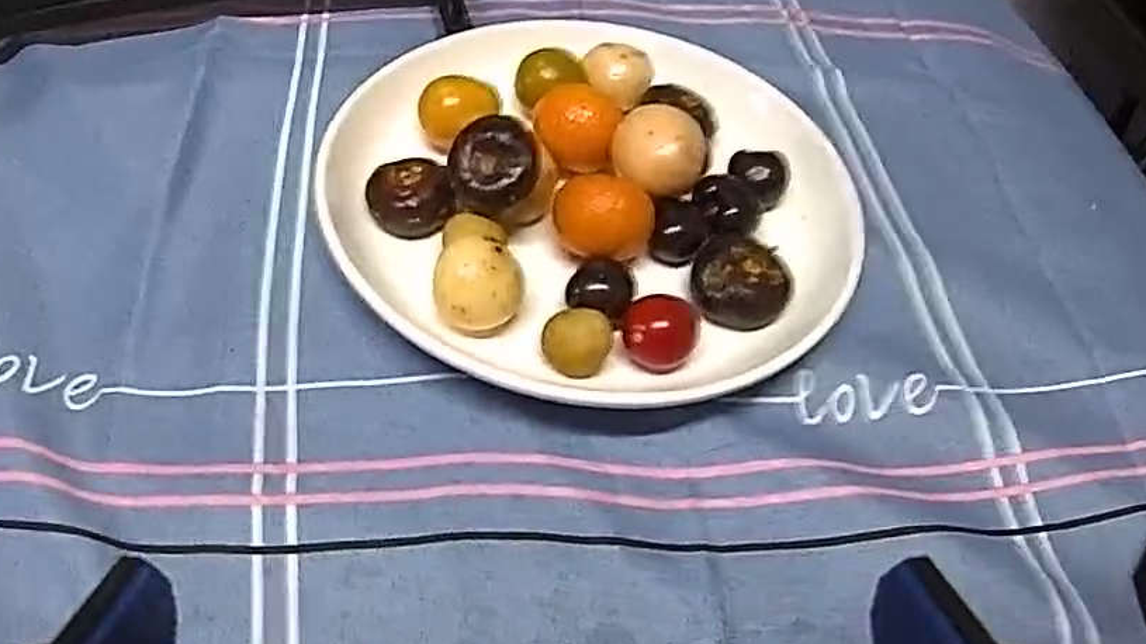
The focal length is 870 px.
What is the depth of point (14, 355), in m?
0.338
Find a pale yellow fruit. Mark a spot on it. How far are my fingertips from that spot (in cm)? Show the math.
Where the fingertips would meet: at (517, 541), depth ≈ 13.1 cm
Pale yellow fruit: at (480, 286), depth ≈ 34.1 cm
Ahead = object depth − fingertip depth = 34.1 − 13.1 = 21.0 cm
Right of the fingertips ≈ -1.5 cm
Down from the fingertips ≈ -4.7 cm
Straight-line distance = √(ahead² + right² + down²) = √(21.0² + (-1.5)² + (-4.7)²) = 21.6 cm
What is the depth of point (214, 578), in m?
0.295
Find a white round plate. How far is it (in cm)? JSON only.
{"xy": [803, 325], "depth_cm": 35.6}
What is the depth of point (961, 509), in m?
0.323
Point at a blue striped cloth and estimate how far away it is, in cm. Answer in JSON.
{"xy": [30, 269], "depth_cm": 37.2}
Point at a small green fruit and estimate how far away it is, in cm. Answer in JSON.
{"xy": [574, 342], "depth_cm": 33.8}
